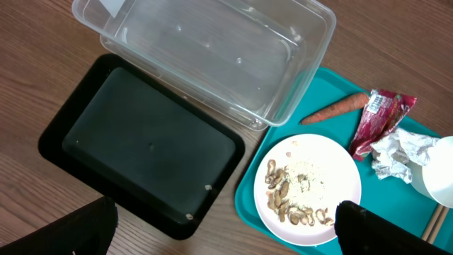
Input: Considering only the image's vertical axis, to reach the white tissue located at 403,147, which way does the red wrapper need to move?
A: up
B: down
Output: B
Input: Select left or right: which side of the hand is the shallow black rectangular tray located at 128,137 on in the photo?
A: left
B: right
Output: A
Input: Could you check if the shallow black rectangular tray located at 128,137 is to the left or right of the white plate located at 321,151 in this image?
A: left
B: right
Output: A
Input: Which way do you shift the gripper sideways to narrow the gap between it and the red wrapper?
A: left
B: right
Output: B
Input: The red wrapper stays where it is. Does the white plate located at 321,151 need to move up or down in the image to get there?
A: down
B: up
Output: B
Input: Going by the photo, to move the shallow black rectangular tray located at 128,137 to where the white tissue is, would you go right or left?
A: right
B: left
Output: A
